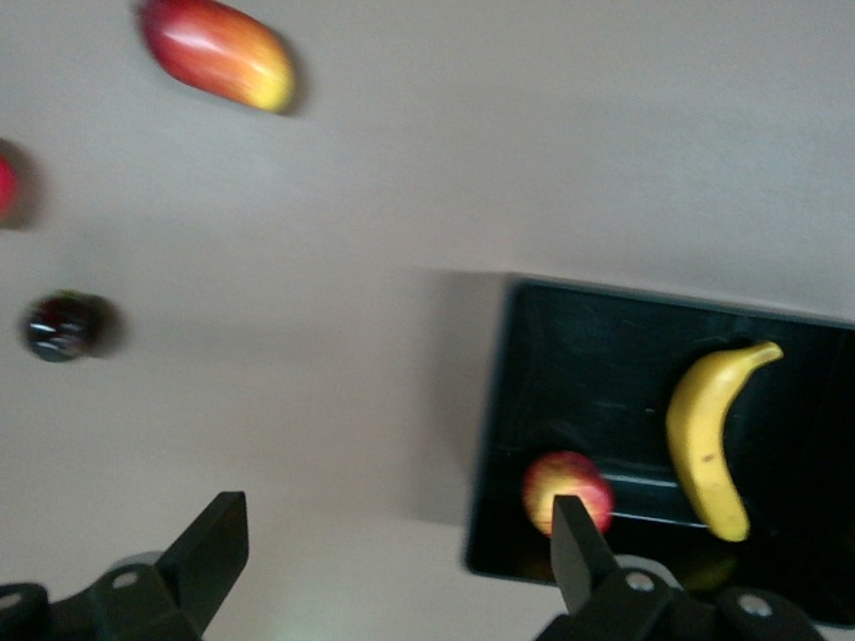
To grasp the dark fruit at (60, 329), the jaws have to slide left.
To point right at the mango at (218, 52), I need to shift 14.5 cm to the left and 24.2 cm up.
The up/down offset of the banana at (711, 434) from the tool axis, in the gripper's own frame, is 5.5 cm down.
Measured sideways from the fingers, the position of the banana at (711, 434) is 24.9 cm to the right.
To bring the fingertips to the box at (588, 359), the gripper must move 15.1 cm to the right, 0.5 cm up and 30.5 cm forward.
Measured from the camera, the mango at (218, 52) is 37.3 cm away.
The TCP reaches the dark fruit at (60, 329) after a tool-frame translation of 30.7 cm to the left, 3.5 cm up and 27.8 cm forward.
